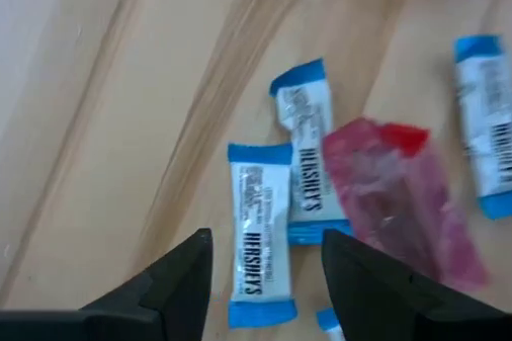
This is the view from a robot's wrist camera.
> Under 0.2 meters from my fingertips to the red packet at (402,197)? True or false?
True.
